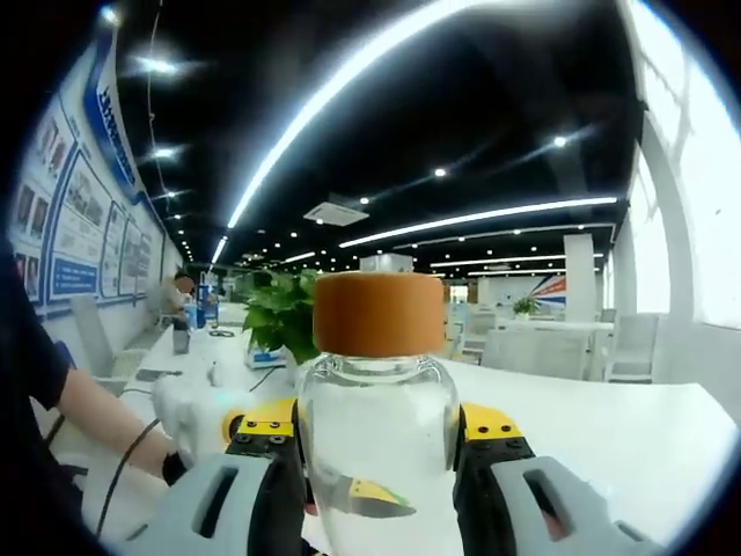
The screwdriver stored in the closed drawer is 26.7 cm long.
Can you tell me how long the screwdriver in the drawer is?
The screwdriver in the drawer is 26.7 cm long.
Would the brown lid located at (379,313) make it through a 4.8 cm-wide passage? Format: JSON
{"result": true}
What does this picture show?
Your gripper is holding a clear, capped bottle above a white table in a large office with a black ceiling and bright lights.
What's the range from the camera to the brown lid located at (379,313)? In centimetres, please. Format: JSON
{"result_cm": 7.4}
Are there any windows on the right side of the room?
Yes, there are bright windows along the right side.
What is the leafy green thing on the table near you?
It is a plant.
